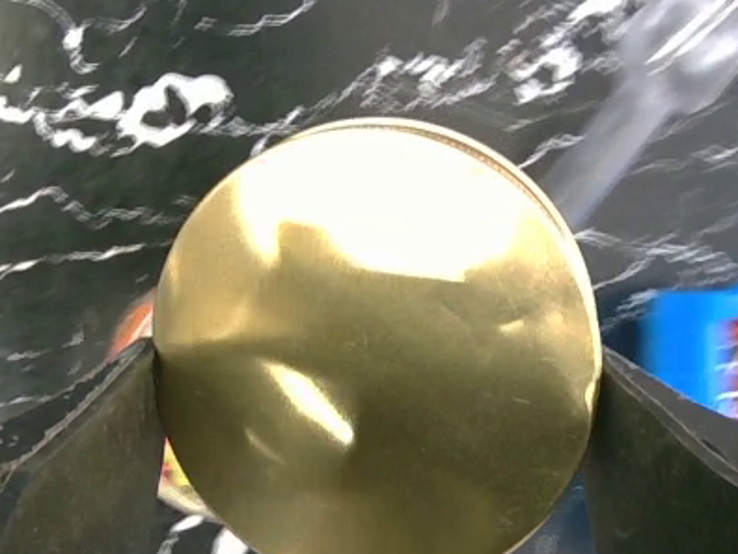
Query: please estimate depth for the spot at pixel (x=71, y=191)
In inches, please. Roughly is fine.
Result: Roughly 11 inches from the viewpoint.
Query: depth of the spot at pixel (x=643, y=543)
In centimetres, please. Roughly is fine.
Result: About 11 centimetres from the camera.
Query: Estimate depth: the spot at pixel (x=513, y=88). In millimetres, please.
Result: Somewhere near 363 millimetres.
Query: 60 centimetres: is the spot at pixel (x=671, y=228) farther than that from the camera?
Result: no
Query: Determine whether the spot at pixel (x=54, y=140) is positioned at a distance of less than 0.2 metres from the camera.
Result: no
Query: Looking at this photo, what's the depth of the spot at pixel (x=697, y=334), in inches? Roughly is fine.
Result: Approximately 14 inches.
